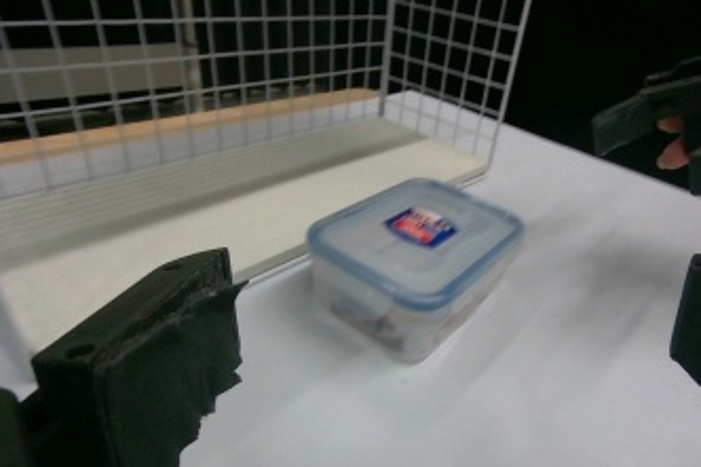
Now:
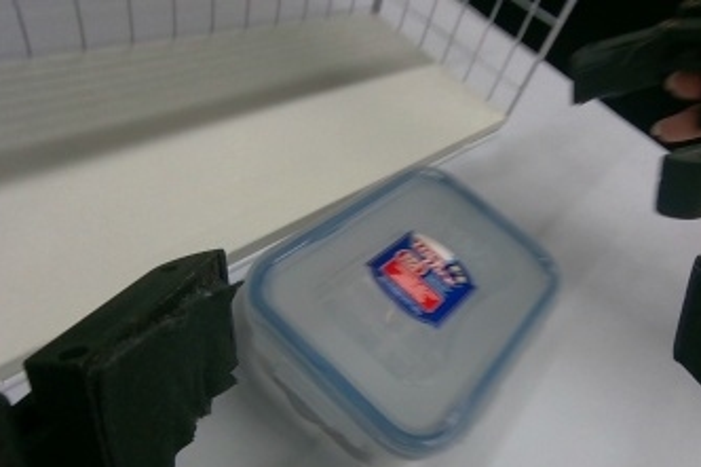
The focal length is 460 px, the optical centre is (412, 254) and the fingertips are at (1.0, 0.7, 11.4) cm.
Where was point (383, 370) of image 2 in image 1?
[399, 267]
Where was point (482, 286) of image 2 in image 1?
[463, 230]
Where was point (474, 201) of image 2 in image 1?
[455, 193]
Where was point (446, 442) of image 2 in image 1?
[444, 299]
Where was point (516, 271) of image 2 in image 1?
[489, 224]
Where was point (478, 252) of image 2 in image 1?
[460, 215]
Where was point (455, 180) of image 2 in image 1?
[440, 184]
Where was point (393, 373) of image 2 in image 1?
[406, 268]
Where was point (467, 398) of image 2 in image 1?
[457, 280]
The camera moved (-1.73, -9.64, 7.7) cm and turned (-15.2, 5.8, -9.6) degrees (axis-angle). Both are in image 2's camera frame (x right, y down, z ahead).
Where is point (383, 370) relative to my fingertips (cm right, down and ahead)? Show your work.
In image 1: (399, 267)
Lens distortion: small
With the camera's turn undone = (399, 267) rotated by (15.2, -5.8, 9.6) degrees = (359, 136)
Disparity in y = 136 − 370 = -234 px
Pixels from centre = 136 − 254 = -118 px
Depth = (focal length × move down − pixels from centre × move ahead) / disparity = (460 × (-9.64) − (-118) × 7.7) / (-234) = (-4434.4 − (-908.6)) / (-234) = -3525.8 / (-234) = 15.1 cm
Right of the camera = (x − centre x) × depth / focal length = (383 − 412) × 15.1 / 460 = -1.0 cm
Down from the camera = (y − centre y) × depth / focal length = (370 − 254) × 15.1 / 460 = 3.8 cm
Offset = (right, down, depth) − fingertips = (-1.0, 3.8, 15.1) − (1.0, 0.7, 11.4) = (-2.0, 3.1, 3.7) cm
Between the fingers? no
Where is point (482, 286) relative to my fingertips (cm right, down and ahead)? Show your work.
In image 1: (463, 230)
Lens distortion: small
With the camera's turn undone = (463, 230) rotated by (15.2, -5.8, 9.6) degrees = (431, 109)
Disparity in y = 109 − 286 = -177 px
Pixels from centre = 109 − 254 = -145 px
Depth = (focal length × move down − pixels from centre × move ahead) / disparity = (460 × (-9.64) − (-145) × 7.7) / (-177) = (-4434.4 − (-1116.5)) / (-177) = -3317.9 / (-177) = 18.7 cm
Right of the camera = (x − centre x) × depth / focal length = (482 − 412) × 18.7 / 460 = 2.8 cm
Down from the camera = (y − centre y) × depth / focal length = (286 − 254) × 18.7 / 460 = 1.3 cm
Offset = (right, down, depth) − fingertips = (2.8, 1.3, 18.7) − (1.0, 0.7, 11.4) = (1.8, 0.6, 7.3) cm
Between the fingers? no
